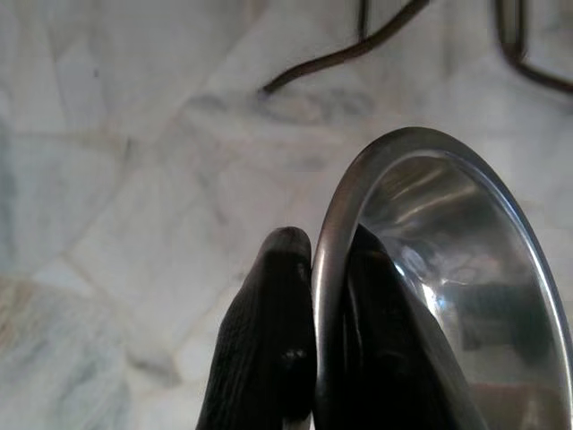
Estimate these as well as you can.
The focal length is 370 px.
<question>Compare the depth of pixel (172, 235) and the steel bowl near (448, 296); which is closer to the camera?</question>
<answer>The steel bowl near (448, 296)</answer>
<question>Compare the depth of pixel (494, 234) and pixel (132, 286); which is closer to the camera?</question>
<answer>Pixel (494, 234)</answer>
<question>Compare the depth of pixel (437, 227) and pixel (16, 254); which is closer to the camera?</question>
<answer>Pixel (437, 227)</answer>
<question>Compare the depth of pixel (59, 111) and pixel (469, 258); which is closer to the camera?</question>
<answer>Pixel (469, 258)</answer>
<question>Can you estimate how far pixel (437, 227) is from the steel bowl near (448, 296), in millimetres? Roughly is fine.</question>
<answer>30 mm</answer>
